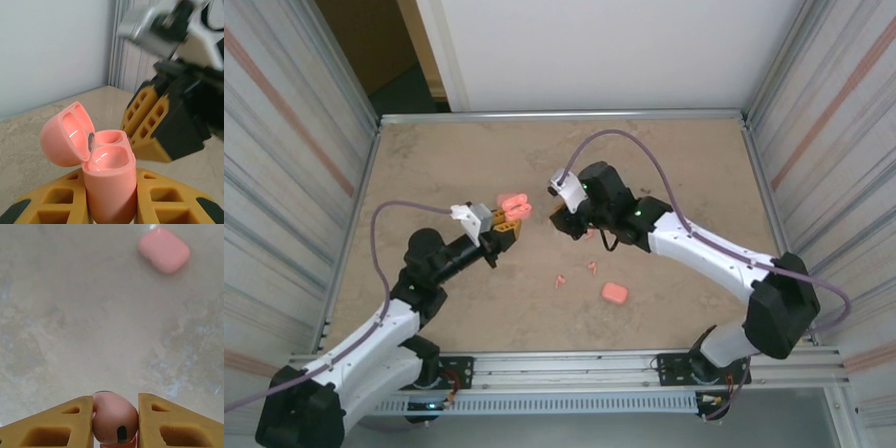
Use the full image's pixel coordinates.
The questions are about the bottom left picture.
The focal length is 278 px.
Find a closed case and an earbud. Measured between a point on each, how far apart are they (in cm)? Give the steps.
Closed case: at (164, 249), depth ~ 32.3 cm
Earbud: at (115, 421), depth ~ 8.2 cm
Gap across the image ~ 11.7 cm
Depth gap = 32.3 - 8.2 = 24.1 cm
Distance = sqrt(gap across the image**2 + depth gap**2) = sqrt(11.7**2 + 24.1**2) = 26.8 cm
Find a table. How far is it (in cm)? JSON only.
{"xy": [67, 324], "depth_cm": 31.3}
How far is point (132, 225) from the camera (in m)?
0.365
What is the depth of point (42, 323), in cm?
31.6
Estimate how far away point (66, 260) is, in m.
0.350
